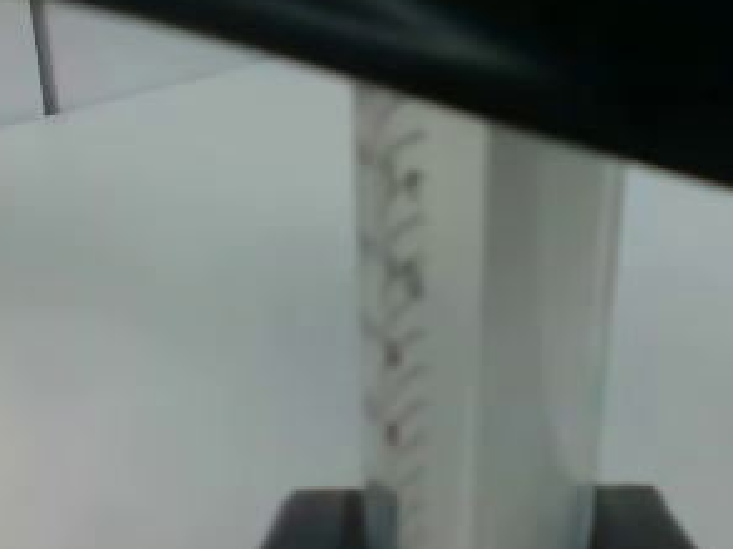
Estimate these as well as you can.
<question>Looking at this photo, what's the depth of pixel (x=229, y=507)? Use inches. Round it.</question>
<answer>20</answer>
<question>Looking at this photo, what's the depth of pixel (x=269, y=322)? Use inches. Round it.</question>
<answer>23</answer>
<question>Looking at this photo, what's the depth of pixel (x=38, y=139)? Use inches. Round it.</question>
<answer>28</answer>
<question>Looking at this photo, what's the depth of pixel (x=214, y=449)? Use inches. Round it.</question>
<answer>21</answer>
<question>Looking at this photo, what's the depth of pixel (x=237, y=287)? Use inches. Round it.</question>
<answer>24</answer>
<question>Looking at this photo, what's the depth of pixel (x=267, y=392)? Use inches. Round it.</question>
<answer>22</answer>
